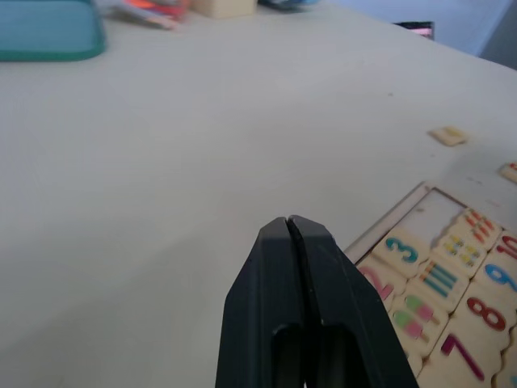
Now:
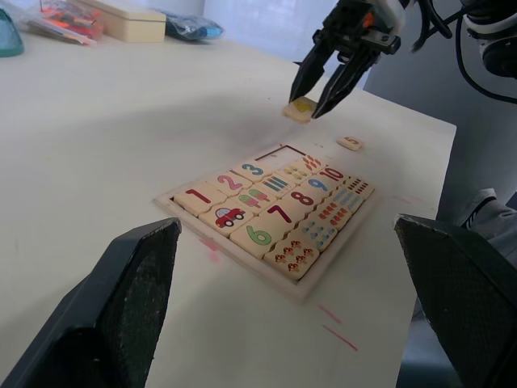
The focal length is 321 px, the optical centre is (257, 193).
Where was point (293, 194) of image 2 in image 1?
[471, 303]
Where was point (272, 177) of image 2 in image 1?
[431, 264]
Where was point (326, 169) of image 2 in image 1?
[504, 238]
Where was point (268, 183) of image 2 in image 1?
[429, 280]
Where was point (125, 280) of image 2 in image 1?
on the gripper
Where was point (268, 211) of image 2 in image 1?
[443, 349]
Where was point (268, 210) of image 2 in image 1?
[442, 347]
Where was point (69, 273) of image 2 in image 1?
out of view
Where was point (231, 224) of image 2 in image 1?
out of view
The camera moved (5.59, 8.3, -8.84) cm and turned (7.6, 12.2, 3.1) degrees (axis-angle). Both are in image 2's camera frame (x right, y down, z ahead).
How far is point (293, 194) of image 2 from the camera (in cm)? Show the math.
In image 1: (471, 303)
Lens distortion: small
Corrected for the turn = (471, 303) rotated by (-7.6, -12.2, -3.1) degrees = (397, 328)
Shift in y = 328 − 194 = 134 px
Pixels from centre = 328 − 193 = 135 px
Depth = (focal length × move down − pixels from centre × move ahead) ÷ shift = (321 × 8.3 − 135 × (-8.84)) ÷ 134 = (2664.3 − (-1193.4)) ÷ 134 = 3857.7 ÷ 134 = 28.8 cm
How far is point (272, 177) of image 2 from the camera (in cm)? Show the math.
In image 1: (431, 264)
Lens distortion: small
Corrected for the turn = (431, 264) rotated by (-7.6, -12.2, -3.1) degrees = (359, 295)
Shift in y = 295 − 177 = 118 px
Pixels from centre = 295 − 193 = 102 px
Depth = (focal length × move down − pixels from centre × move ahead) ÷ shift = (321 × 8.3 − 102 × (-8.84)) ÷ 118 = (2664.3 − (-901.68)) ÷ 118 = 3565.98 ÷ 118 = 30.2 cm
